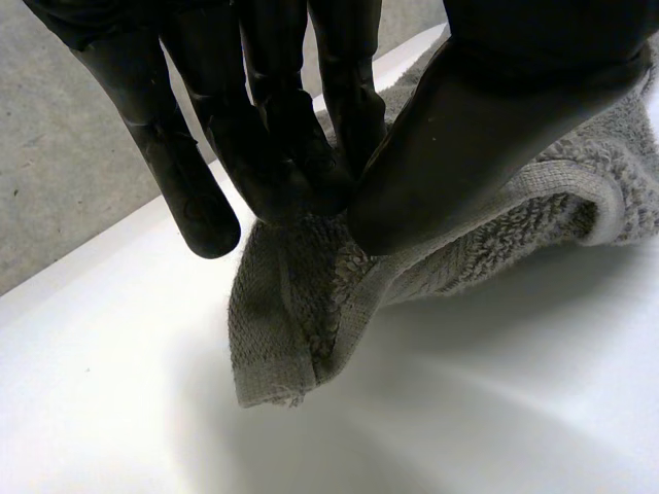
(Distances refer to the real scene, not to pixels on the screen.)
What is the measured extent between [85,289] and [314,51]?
22.56 inches

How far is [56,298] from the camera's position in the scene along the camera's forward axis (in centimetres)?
44.2

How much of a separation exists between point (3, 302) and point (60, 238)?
0.105 m

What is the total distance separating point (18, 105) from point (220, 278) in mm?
385

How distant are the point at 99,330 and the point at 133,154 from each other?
1.087 feet

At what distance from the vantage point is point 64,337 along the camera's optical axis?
1.207 feet

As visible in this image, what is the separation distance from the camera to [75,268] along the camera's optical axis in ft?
1.633

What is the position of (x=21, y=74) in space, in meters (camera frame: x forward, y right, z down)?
(0.501, -0.387, -0.220)

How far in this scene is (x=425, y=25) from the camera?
0.928m

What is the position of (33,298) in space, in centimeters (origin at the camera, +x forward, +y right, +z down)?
(46.5, -34.5, 5.6)

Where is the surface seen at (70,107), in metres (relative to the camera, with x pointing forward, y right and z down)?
(0.537, -0.349, -0.192)

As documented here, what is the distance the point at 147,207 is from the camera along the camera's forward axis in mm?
586

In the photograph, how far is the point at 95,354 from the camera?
12.91 inches

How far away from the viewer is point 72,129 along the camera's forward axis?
54.3cm

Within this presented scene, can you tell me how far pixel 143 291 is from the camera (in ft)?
1.271

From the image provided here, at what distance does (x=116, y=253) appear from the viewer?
48.7cm
